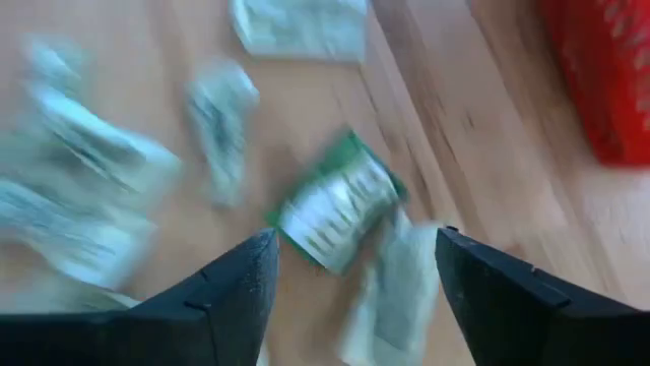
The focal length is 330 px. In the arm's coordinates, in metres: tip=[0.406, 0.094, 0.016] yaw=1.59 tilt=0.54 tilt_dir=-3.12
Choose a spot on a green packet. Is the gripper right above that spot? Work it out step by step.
Green packet: at (335, 215)
Spot straight below the gripper: (356, 240)
Offset right in the image: about -0.008 m
Offset up in the image: about 0.010 m
Image right, in the arm's axes = (cos(yaw), sin(yaw)) = (cos(1.59), sin(1.59)) = (-0.019, 1.000)
Image up, in the arm's axes = (-sin(yaw), cos(yaw)) = (-1.000, -0.019)
Move = offset right * image right + offset up * image up = -0.008 * (-0.019, 1.000) + 0.010 * (-1.000, -0.019) = (-0.010, -0.008) m
Target = tip + move = (0.406, 0.094) + (-0.010, -0.008) = (0.396, 0.086) m
Distance to move = sqrt((-0.010)^2 + (-0.008)^2) = 0.013 m
Lined up (within 0.02 m)? 0.013 < 0.02, so yes
